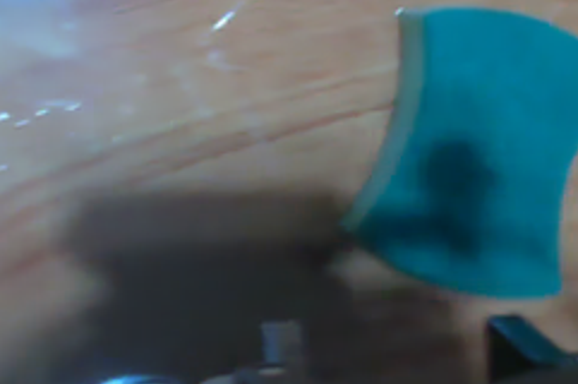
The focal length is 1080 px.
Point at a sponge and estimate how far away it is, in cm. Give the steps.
Position in the image: (512, 85)
Opposite edges: (447, 285), (518, 16)
Span in pixels = √((518 - 447)² + (285 - 16)²) = 278 px
Actual span ≈ 9.8 cm
Depth = focal length · actual span / span in pixels = 1080 · 9.8 / 278 = 38.1 cm
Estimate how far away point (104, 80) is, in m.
0.387
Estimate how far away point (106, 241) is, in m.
0.391
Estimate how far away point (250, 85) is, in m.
0.395
